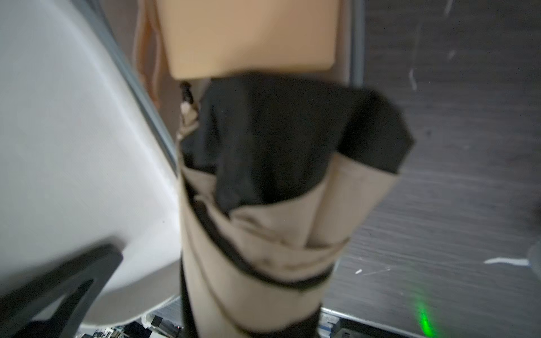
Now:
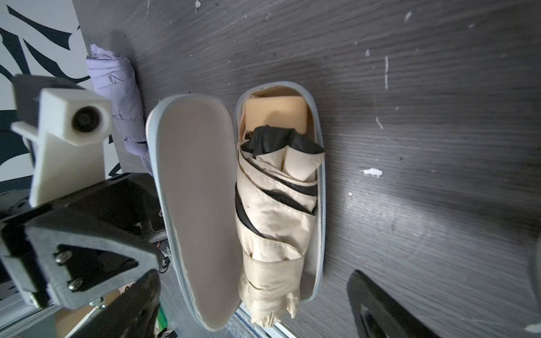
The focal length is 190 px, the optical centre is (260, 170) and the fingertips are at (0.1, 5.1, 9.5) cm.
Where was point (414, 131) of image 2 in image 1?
[464, 93]
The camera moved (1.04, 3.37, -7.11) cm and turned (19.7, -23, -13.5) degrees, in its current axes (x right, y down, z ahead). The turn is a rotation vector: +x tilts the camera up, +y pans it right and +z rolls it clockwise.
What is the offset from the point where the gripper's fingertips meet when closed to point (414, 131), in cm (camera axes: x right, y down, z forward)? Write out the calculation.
Match in image 1: (464, 93)
Lens distortion: small
With the camera's turn undone = (464, 93) rotated by (-19.7, 23, 13.5) degrees = (771, 230)
Parallax in x = 771 - 414 = 357 px
Pixels from centre = 771 - 260 = 511 px
Depth = (focal length · move right - pixels from centre · move ahead) / parallax = (190 · 1.04 - 511 · (-7.11)) / 357 = (197.6 - (-3633.21)) / 357 = 3830.81 / 357 = 10.7 cm
Right of the camera ≈ 8.7 cm
Down from the camera ≈ -2.0 cm
From the fingertips = (right, down, depth) - fingertips = (8.7, -2.0, 10.7) - (0.1, 5.1, 9.5) = (8.6, -7.1, 1.2) cm
Between the fingers? no
